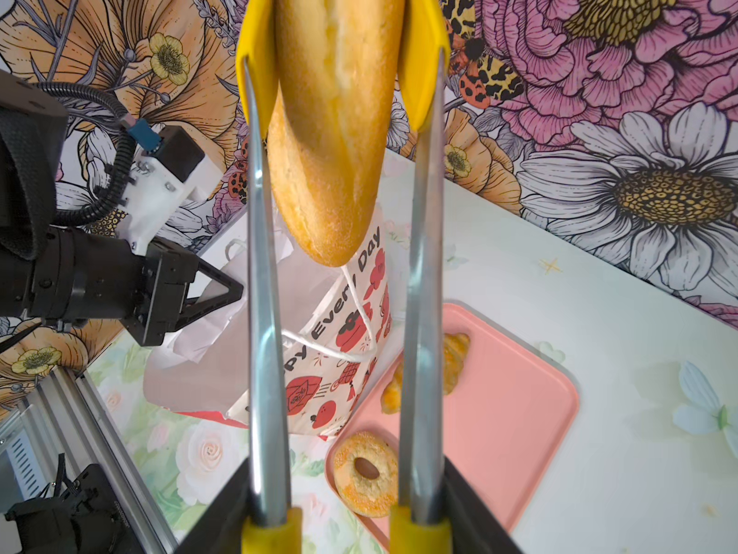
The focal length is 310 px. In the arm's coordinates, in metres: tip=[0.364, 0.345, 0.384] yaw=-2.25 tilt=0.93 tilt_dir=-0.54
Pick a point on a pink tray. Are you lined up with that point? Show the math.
Pink tray: at (511, 405)
Going straight down, the gripper lands at: (397, 456)
Error right in the picture ~ 0.156 m
Error up in the picture ~ 0.058 m
Picture right, in the arm's axes = (cos(yaw), sin(yaw)) = (cos(-2.25), sin(-2.25)) = (-0.628, -0.778)
Picture up, in the arm's axes = (-sin(yaw), cos(yaw)) = (0.778, -0.628)
Move = error right * picture right + error up * picture up = 0.156 * (-0.628, -0.778) + 0.058 * (0.778, -0.628) = (-0.053, -0.158) m
Goal = tip + move = (0.364, 0.345) + (-0.053, -0.158) = (0.311, 0.187) m
Distance to move = sqrt((-0.053)**2 + (-0.158)**2) = 0.167 m
Lined up (within 0.02 m)? 0.167 >= 0.02, so no
